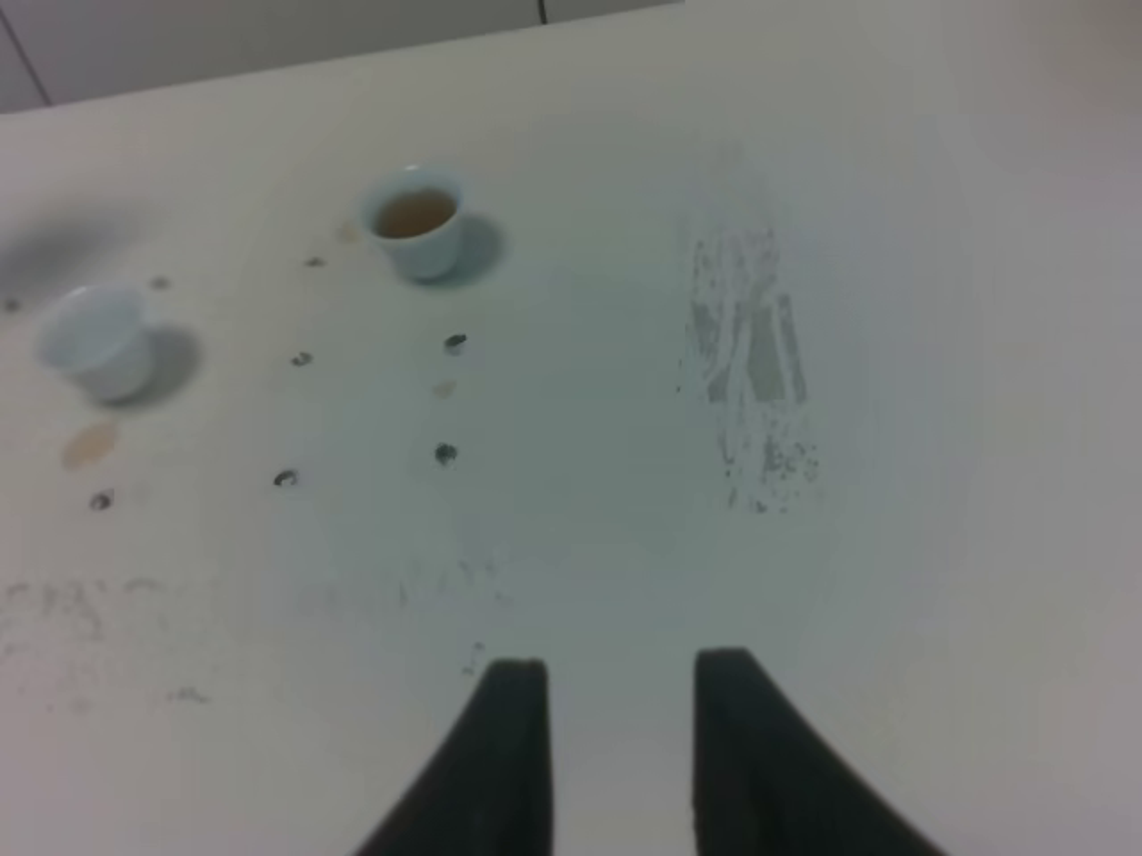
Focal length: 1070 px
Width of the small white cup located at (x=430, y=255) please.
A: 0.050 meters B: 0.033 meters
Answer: A
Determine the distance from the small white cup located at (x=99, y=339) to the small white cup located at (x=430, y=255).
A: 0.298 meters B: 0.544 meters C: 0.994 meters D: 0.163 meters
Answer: D
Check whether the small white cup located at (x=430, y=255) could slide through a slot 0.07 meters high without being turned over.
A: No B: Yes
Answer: B
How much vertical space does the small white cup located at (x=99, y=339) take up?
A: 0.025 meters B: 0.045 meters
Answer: B
